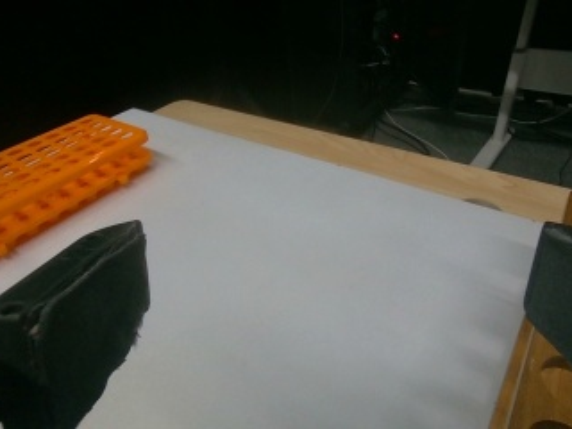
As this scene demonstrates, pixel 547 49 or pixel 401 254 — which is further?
pixel 547 49

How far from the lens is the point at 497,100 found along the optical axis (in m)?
1.937

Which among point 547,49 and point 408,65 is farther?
point 408,65

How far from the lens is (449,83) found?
5.154 ft

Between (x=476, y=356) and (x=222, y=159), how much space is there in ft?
1.141

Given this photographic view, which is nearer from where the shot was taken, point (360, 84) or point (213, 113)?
point (213, 113)

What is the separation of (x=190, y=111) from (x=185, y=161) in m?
0.212

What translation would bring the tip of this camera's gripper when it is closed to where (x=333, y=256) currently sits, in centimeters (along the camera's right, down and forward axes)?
(2.8, 2.9, 21.6)

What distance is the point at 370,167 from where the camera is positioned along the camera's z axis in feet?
1.539

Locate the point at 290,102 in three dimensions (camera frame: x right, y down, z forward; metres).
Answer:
(0.020, -0.475, 1.650)

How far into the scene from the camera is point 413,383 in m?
0.234

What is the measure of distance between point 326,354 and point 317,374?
1.5cm

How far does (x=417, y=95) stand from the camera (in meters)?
2.060

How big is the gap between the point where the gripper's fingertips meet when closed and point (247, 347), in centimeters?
18.2

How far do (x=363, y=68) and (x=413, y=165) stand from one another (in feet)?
4.451

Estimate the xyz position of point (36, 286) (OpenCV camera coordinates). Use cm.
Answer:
(-3.9, 1.1, 6.2)

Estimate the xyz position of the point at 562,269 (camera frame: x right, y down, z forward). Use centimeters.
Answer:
(5.5, 1.1, 7.5)

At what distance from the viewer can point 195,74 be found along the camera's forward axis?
1.533 meters

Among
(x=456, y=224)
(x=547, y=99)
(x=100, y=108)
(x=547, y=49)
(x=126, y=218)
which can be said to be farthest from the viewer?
(x=547, y=99)

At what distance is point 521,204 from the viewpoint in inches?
15.05

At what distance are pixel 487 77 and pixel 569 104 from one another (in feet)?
1.253

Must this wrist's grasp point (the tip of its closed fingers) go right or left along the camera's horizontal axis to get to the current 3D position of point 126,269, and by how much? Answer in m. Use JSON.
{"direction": "left", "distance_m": 0.043}

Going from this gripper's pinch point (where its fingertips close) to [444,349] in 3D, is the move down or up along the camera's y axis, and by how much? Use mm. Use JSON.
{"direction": "down", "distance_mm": 82}

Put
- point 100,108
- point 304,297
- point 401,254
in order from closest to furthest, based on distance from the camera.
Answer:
point 304,297 < point 401,254 < point 100,108

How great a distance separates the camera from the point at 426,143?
1693mm

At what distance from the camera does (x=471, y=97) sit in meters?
1.998

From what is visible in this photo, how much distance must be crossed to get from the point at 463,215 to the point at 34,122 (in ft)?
3.541
